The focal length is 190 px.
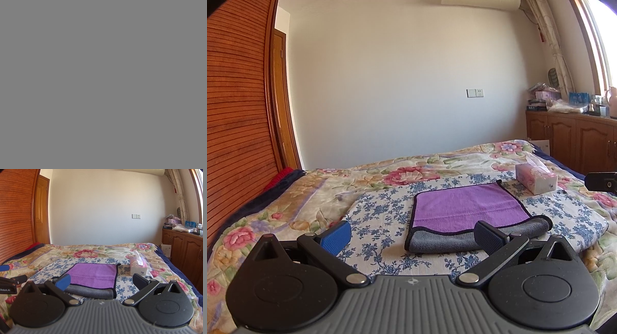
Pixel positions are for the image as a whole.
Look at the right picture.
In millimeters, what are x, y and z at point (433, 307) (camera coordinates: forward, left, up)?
(47, -6, -38)

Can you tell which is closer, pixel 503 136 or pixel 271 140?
pixel 271 140

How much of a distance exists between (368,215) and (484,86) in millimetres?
1742

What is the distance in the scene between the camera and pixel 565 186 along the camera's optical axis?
21.06 inches

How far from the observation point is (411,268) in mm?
306

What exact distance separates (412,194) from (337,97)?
1546 mm

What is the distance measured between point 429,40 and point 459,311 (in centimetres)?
202.6

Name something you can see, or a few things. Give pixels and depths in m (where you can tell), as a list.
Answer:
- wooden slatted wardrobe [235,115]
- blue-flowered white cloth [381,213]: 0.531 m
- floral quilt [283,206]: 0.617 m
- purple towel [465,206]: 0.491 m
- pink tissue box [536,181]: 0.470 m

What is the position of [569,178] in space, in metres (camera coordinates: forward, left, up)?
(0.593, -0.640, 0.001)

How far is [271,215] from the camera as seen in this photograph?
0.538 meters

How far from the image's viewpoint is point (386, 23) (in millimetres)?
1441

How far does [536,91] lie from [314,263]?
2.176m

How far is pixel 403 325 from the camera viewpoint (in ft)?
0.130

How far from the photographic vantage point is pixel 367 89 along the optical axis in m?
1.671

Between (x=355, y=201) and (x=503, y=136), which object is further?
(x=503, y=136)

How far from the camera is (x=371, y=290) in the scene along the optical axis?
5.4 centimetres

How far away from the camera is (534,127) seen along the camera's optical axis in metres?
1.627

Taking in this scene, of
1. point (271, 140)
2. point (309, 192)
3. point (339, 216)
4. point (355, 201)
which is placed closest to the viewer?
point (339, 216)
